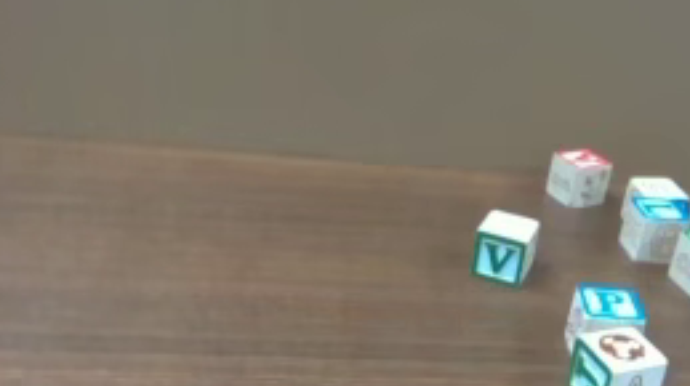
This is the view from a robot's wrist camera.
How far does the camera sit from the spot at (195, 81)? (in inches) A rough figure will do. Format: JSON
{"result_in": 24}

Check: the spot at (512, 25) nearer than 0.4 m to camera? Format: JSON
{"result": false}

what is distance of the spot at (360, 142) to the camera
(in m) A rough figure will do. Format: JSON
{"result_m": 0.63}

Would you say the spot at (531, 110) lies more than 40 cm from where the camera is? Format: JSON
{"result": true}

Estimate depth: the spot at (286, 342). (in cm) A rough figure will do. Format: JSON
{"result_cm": 42}

